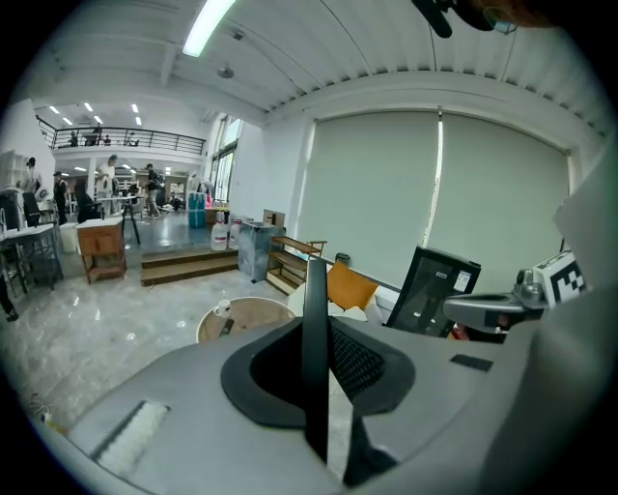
Operator: How far into the scene is point (272, 150), counting from the camera (feet)? Leave out the unit.
Robot: 6.9
Operator: Point (210, 239): more than 4 feet from the lens or not?
Robot: yes
Operator: At what distance from the camera does point (292, 220) appear (feet)? Leave out the unit.
Robot: 6.8
Operator: Pick the nearer of point (371, 174) and point (255, 134).
Robot: point (371, 174)
